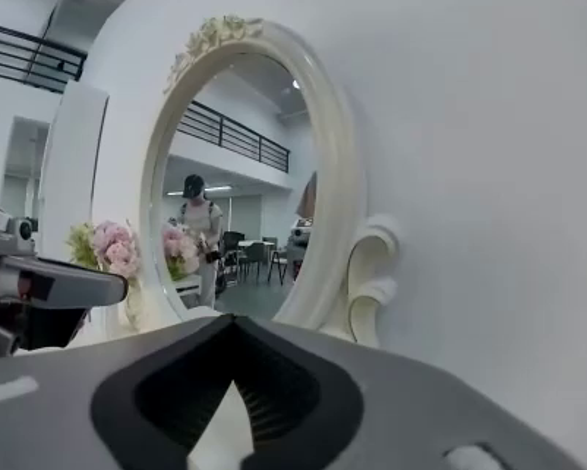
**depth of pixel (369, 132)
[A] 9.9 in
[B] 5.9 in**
A

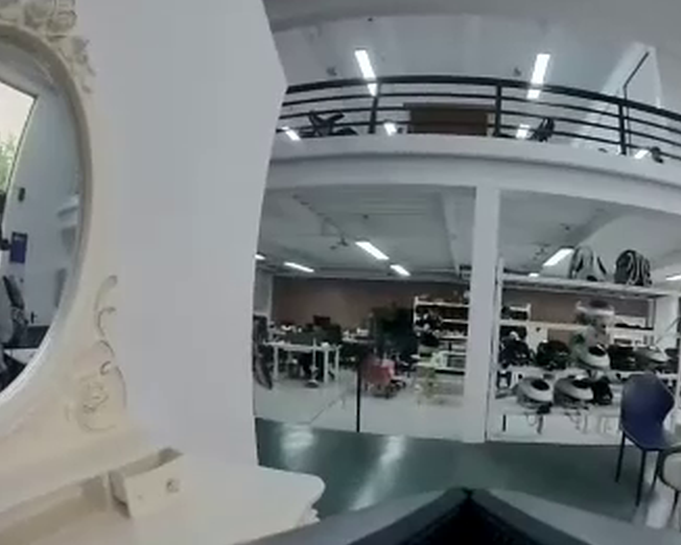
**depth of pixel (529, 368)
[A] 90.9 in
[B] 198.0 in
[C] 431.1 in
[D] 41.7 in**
A

